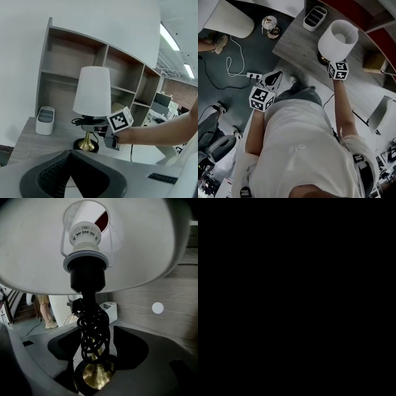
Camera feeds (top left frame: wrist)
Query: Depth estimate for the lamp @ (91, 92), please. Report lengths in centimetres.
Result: 32 centimeters
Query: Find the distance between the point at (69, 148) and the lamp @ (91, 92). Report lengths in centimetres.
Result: 30 centimeters
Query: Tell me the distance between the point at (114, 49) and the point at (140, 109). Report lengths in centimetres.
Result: 60 centimeters
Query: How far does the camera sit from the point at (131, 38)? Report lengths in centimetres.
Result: 67 centimeters
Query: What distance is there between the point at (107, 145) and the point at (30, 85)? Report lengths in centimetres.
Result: 53 centimeters
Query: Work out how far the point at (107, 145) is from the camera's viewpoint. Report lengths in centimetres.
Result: 34 centimeters
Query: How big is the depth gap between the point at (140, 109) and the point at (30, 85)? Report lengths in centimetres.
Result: 45 centimeters
